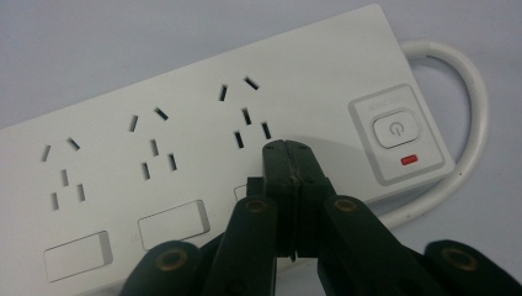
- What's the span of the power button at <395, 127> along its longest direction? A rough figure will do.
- 2 cm
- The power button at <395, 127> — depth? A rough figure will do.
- 11 cm
